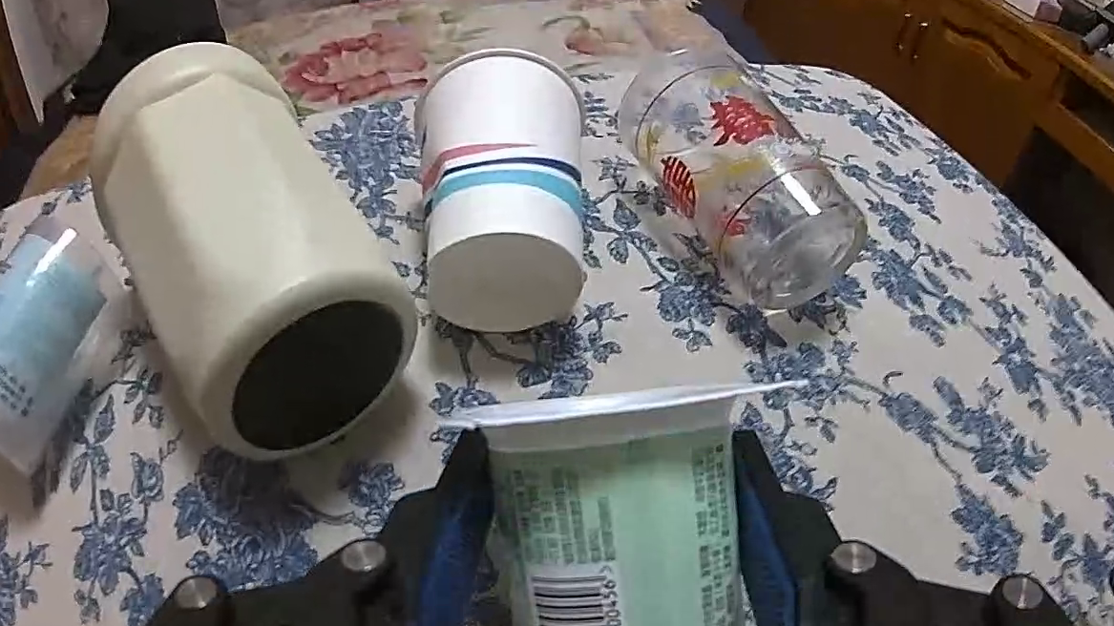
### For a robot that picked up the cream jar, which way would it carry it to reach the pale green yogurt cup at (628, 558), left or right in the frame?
Right.

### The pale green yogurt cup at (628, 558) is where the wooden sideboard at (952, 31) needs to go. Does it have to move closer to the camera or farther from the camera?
Closer.

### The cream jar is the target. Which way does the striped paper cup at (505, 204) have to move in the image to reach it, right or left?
Left.

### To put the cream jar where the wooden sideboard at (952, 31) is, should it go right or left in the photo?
Right.

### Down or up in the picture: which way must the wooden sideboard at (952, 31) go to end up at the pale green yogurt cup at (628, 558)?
Down.

